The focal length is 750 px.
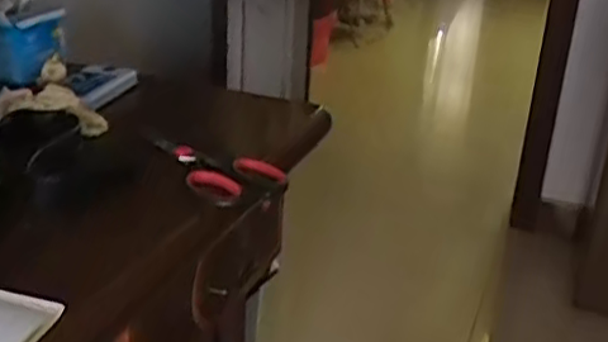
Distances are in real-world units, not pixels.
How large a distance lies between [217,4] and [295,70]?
3.816 feet

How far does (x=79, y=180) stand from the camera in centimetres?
70.7

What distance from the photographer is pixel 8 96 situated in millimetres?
796

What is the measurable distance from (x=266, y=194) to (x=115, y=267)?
164mm

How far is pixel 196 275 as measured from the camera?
2.443 ft

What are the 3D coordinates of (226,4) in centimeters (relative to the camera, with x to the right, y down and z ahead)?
(-15.9, -34.0, 152.6)

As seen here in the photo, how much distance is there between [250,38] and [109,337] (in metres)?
1.281

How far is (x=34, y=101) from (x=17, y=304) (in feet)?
1.162

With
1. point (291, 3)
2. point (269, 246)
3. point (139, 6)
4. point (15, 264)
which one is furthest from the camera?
point (291, 3)

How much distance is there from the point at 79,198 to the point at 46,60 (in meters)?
0.289

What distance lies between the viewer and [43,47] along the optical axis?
927mm

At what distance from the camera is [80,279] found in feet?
2.321

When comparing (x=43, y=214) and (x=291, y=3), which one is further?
(x=291, y=3)

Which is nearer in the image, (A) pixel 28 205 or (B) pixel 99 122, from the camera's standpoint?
(A) pixel 28 205

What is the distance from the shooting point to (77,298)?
2.312 feet

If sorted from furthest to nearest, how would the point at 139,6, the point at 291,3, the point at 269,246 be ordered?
the point at 291,3 > the point at 139,6 > the point at 269,246

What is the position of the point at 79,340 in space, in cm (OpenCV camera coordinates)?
(-21.2, 15.9, 70.0)

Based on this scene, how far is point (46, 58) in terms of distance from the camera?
0.924 m

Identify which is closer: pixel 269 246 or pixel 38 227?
pixel 38 227

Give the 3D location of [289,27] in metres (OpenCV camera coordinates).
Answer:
(-0.045, -0.438, 2.278)

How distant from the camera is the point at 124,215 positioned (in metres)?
0.725

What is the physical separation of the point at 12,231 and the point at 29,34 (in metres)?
0.330

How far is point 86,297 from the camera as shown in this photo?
70.9 centimetres
